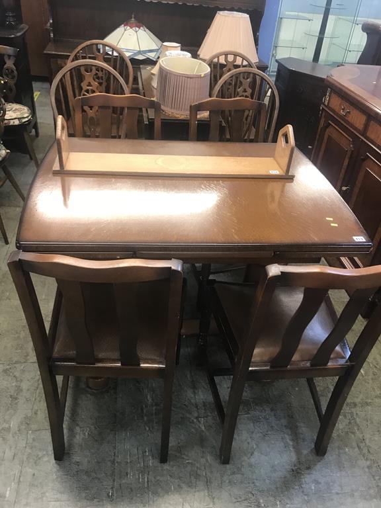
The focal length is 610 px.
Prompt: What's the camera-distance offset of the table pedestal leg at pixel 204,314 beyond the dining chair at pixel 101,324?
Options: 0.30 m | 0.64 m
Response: 0.30 m

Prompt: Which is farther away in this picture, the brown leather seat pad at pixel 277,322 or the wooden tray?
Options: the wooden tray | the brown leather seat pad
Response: the wooden tray

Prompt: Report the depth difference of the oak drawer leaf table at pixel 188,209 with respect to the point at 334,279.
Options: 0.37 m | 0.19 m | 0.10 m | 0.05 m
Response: 0.37 m

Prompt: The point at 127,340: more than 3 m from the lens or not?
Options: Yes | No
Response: No

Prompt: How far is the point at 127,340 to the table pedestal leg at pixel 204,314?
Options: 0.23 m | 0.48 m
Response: 0.48 m

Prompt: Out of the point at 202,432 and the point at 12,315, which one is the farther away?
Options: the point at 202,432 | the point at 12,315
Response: the point at 12,315

